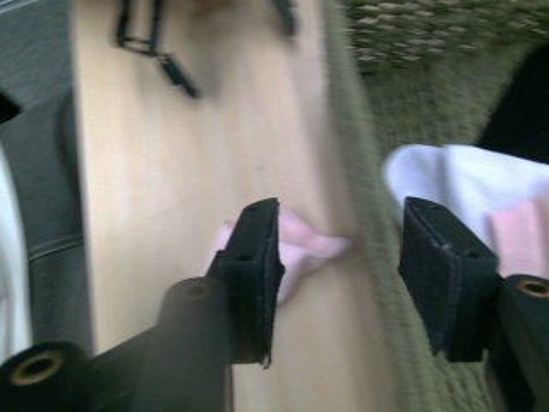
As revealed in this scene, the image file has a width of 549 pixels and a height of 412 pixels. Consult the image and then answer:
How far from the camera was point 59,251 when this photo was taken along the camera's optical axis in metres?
0.393

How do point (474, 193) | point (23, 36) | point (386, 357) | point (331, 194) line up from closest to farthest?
point (474, 193) < point (386, 357) < point (331, 194) < point (23, 36)

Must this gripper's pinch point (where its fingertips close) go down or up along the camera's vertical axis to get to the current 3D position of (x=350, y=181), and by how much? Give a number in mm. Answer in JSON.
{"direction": "up", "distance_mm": 24}

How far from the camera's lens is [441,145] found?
0.861 feet

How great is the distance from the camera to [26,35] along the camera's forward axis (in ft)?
4.111

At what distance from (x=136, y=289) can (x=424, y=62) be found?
0.281 m

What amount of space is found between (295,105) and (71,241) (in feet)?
0.887

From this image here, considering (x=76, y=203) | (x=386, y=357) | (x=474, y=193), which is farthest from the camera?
(x=76, y=203)

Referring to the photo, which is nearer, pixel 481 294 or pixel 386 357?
pixel 481 294

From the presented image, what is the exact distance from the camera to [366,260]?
0.254m

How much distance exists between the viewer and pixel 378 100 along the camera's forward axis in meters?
0.280

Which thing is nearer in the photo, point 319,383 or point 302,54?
point 319,383

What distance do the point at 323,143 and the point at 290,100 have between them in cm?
4.6

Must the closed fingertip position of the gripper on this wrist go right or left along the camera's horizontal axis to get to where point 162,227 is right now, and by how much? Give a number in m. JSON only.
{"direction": "left", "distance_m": 0.106}

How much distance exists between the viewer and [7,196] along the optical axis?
1.297ft

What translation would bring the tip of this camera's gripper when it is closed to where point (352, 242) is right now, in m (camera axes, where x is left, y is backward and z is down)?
(-0.038, -0.155, 0.020)

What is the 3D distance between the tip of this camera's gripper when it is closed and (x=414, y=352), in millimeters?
67

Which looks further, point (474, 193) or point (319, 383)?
point (319, 383)

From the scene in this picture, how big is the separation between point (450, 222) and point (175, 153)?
26.2 centimetres

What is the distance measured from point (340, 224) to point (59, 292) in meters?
0.289

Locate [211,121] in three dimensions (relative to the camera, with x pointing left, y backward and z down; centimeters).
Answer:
(5.0, -31.2, -7.0)

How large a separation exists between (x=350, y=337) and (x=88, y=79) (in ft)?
1.018

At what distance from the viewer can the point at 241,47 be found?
32.1 cm

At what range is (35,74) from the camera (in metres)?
1.218

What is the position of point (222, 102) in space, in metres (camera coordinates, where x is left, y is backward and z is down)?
(0.042, -0.314, -0.086)

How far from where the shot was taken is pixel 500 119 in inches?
9.90

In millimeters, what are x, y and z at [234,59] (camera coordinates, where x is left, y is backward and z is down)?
(33, -320, -125)
